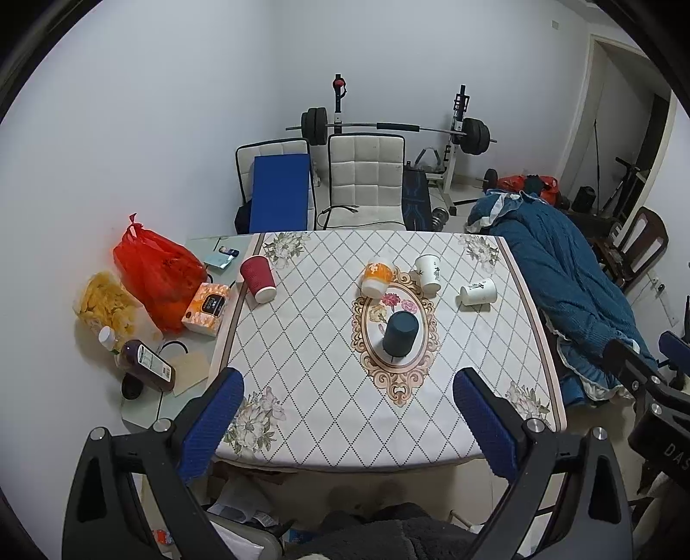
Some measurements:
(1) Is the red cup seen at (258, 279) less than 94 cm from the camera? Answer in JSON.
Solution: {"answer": true}
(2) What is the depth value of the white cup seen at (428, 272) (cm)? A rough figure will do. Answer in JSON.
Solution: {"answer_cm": 66}
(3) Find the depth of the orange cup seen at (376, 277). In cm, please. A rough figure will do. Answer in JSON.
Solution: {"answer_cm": 64}
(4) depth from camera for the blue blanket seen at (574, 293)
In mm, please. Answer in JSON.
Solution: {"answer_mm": 1017}
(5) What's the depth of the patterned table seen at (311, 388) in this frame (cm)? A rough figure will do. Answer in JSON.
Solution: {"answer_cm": 54}
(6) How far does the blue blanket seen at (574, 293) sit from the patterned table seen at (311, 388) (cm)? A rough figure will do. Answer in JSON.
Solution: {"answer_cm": 139}
